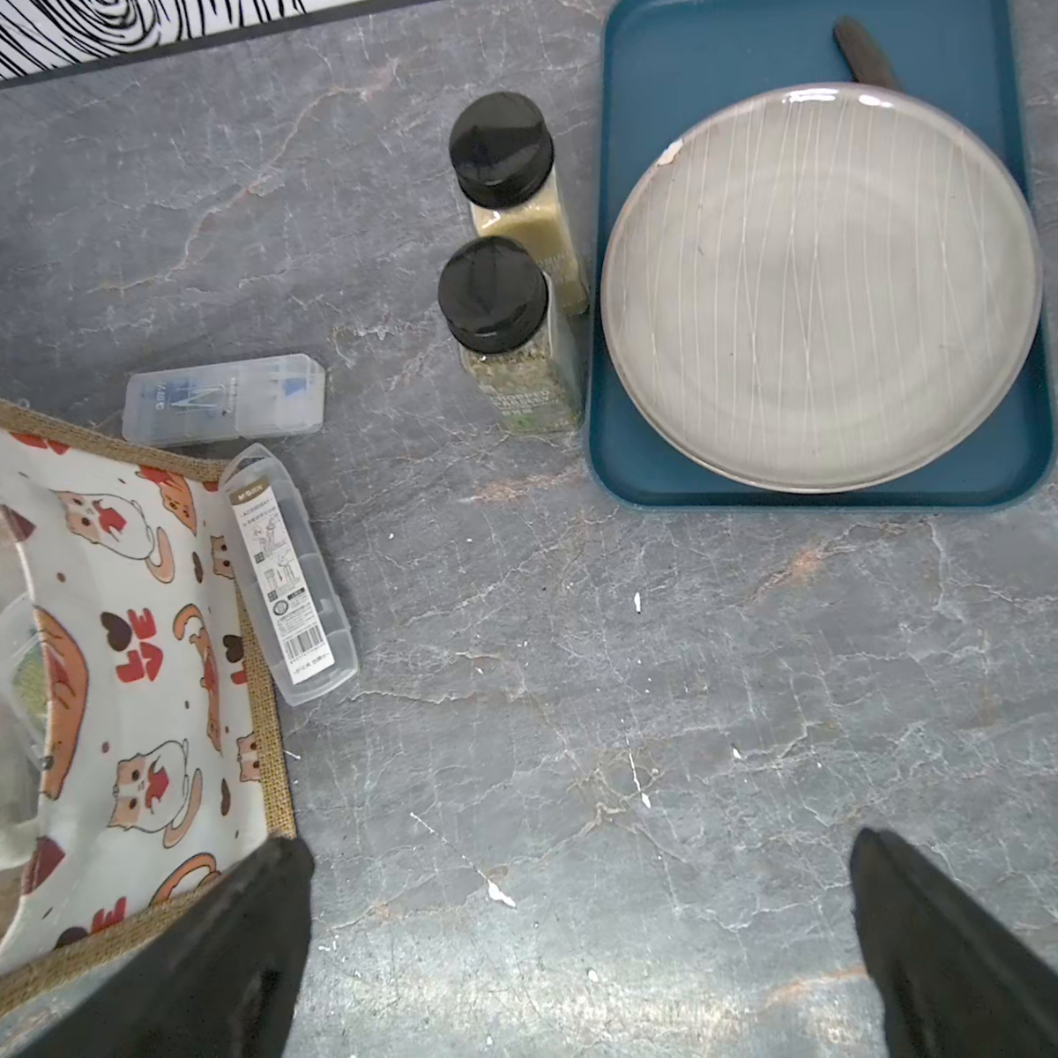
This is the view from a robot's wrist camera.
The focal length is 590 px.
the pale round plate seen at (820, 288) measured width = 0.205 m.
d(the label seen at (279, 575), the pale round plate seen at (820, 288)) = 0.324 m.
